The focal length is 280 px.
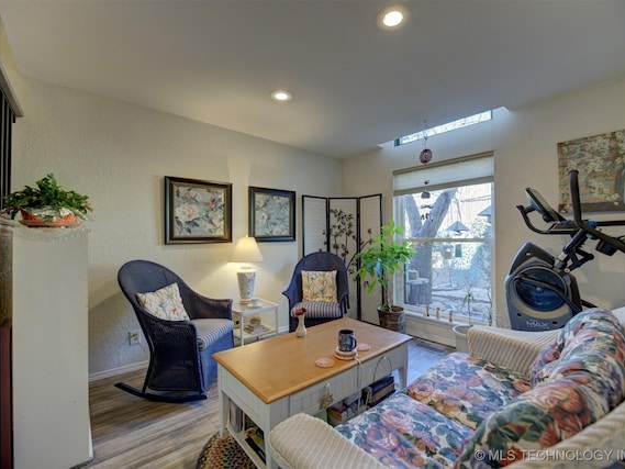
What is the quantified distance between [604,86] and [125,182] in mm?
4245

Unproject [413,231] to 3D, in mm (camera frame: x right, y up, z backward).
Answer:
(1365, 46, -3652)

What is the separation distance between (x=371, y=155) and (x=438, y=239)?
5.19ft

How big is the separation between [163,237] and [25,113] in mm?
1359

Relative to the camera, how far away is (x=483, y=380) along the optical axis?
1496 mm

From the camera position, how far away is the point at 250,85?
228 centimetres

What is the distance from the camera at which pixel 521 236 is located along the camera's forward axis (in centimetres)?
262

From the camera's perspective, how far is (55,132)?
2366mm

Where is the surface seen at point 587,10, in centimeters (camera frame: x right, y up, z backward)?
(153, 125, -147)

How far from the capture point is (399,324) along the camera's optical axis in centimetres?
330

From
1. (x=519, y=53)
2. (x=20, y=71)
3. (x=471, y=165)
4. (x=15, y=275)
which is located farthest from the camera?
(x=471, y=165)

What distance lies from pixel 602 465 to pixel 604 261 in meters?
2.47

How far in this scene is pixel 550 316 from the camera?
2.02 m

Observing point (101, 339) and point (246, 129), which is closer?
point (101, 339)

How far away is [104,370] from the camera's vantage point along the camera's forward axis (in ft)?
8.36

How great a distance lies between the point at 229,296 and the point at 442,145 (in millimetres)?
3085

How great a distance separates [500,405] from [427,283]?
2.24 meters

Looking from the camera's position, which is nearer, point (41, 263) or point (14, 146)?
point (41, 263)

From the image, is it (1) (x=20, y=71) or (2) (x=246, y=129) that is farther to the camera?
(2) (x=246, y=129)

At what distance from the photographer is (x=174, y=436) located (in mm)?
1794

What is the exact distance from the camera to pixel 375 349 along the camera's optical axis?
180 centimetres

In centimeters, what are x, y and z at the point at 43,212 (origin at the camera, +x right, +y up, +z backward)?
(-141, 12, -152)

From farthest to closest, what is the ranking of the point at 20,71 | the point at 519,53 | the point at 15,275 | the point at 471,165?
1. the point at 471,165
2. the point at 20,71
3. the point at 519,53
4. the point at 15,275
